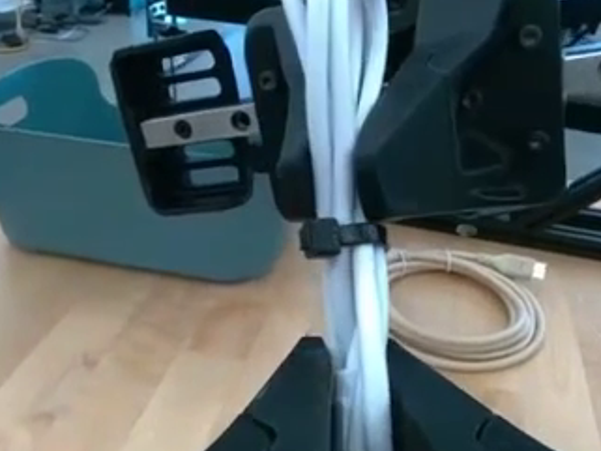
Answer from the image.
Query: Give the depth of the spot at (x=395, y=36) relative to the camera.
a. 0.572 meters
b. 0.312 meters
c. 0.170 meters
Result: c
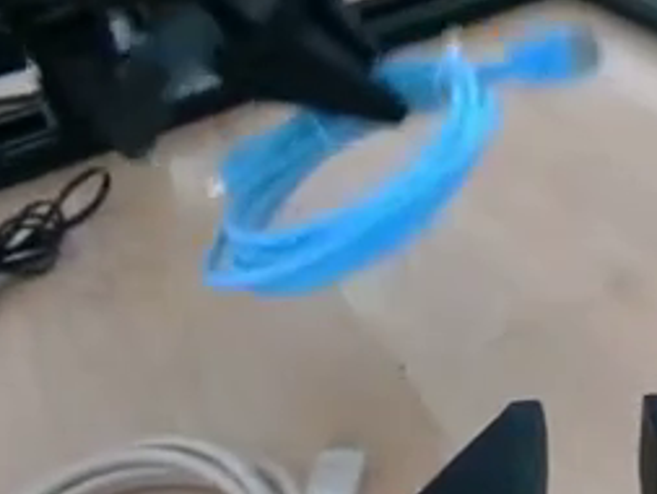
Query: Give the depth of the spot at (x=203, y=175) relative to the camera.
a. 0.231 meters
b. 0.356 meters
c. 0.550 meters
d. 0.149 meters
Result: c
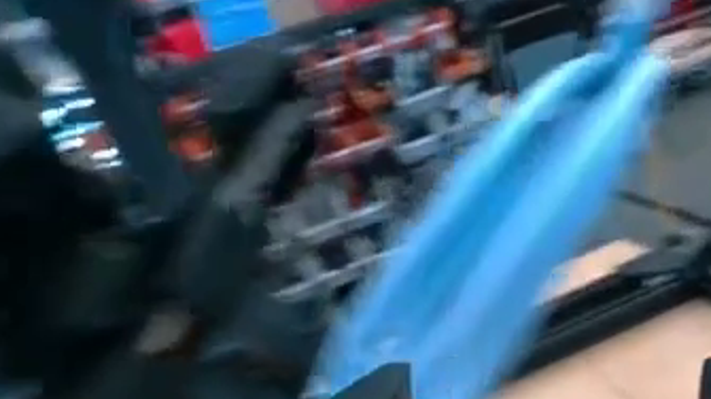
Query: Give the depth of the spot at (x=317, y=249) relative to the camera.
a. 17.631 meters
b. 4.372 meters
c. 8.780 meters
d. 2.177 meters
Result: d
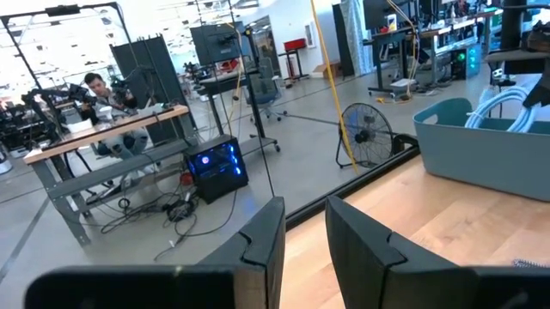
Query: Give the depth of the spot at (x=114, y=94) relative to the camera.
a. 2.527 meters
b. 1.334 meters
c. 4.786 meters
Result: a
